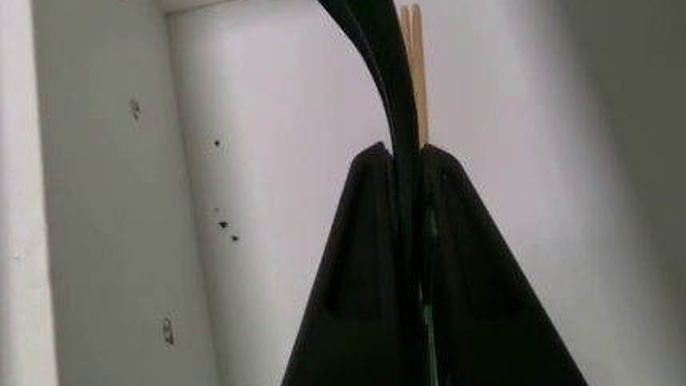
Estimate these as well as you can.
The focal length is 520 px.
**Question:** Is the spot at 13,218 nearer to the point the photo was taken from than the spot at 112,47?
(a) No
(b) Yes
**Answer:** b

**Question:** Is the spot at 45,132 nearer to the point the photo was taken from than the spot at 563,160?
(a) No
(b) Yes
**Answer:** b

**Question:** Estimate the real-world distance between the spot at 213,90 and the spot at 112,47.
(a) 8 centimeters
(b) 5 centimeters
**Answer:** a

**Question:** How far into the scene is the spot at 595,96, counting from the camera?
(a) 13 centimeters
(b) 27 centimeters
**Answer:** b

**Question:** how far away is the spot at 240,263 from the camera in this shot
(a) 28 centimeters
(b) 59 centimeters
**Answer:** a

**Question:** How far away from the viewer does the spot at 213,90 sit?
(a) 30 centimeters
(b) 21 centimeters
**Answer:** a

